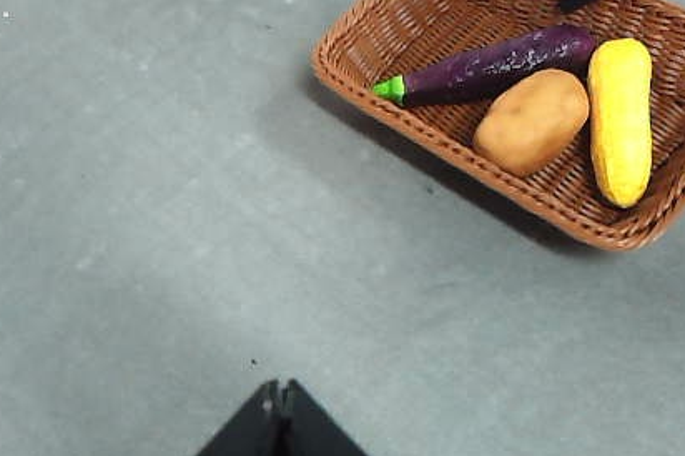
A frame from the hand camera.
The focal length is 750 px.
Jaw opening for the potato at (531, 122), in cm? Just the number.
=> 6
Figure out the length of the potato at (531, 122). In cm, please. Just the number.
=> 8
